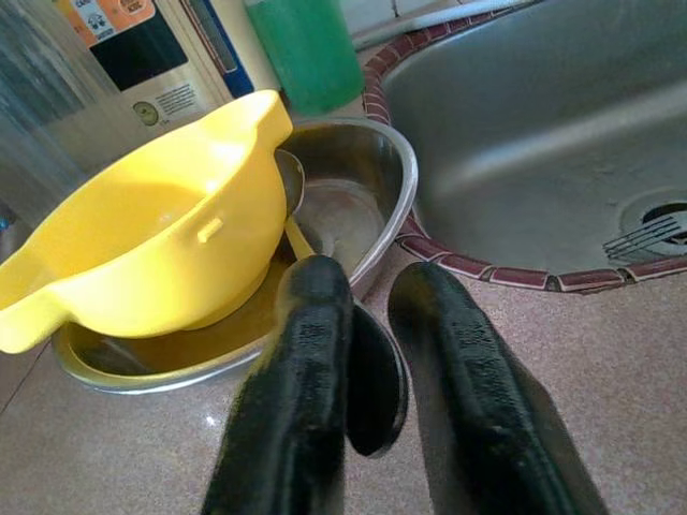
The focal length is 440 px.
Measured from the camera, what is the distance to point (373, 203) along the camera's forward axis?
0.197m

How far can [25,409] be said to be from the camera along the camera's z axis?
0.625 feet

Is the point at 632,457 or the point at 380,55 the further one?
the point at 380,55

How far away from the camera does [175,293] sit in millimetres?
141

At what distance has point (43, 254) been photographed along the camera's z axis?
0.169 m

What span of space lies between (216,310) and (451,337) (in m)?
0.109

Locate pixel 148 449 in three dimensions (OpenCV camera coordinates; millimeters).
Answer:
(-71, 68, 151)

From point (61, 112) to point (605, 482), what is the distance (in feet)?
0.963

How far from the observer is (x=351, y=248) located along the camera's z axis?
182 millimetres

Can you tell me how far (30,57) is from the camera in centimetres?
22.5

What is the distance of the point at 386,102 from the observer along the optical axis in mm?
342

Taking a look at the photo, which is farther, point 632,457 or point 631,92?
point 631,92

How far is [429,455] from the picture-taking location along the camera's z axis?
70mm

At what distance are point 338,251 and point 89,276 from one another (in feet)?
0.304

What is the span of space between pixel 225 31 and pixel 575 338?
279 millimetres

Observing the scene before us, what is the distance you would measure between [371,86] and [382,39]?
3.42 inches

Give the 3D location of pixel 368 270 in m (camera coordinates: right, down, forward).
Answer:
(0.007, 0.004, 0.143)

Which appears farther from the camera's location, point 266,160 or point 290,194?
point 290,194

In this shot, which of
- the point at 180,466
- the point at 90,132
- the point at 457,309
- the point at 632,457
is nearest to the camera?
the point at 457,309

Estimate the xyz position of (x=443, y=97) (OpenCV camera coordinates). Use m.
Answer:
(0.086, -0.146, 0.386)

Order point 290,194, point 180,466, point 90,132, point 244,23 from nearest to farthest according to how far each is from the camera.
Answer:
point 180,466, point 290,194, point 90,132, point 244,23

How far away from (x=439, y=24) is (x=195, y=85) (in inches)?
8.47

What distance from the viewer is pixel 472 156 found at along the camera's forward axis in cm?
42.1
